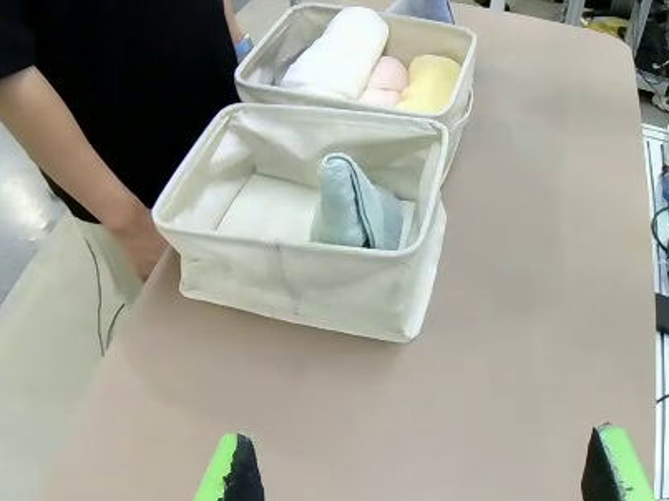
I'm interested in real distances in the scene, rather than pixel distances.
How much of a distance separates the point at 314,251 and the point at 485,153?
0.387 metres

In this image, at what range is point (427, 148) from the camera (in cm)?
68.5

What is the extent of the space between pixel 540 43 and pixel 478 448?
2.639ft

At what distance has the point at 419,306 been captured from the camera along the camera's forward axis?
63.8 cm

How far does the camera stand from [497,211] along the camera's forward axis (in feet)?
2.460

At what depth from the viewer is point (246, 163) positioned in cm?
77.0

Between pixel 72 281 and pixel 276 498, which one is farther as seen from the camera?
pixel 72 281

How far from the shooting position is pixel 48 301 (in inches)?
71.15

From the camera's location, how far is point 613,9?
8.745 ft

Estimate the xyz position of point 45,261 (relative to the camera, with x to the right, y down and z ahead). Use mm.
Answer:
(-1003, 27, 1921)

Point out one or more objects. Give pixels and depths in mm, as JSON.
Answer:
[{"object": "yellow roll", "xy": [430, 82], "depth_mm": 789}]

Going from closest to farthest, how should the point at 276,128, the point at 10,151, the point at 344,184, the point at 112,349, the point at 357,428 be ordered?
the point at 344,184 < the point at 357,428 < the point at 112,349 < the point at 276,128 < the point at 10,151

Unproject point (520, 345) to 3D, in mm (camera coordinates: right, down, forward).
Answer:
(199, 102, 619)

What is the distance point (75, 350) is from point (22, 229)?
2.109 feet

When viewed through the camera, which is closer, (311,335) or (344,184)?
(344,184)

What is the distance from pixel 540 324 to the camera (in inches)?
25.06

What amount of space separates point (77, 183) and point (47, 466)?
1078 millimetres

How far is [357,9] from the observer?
0.837 meters
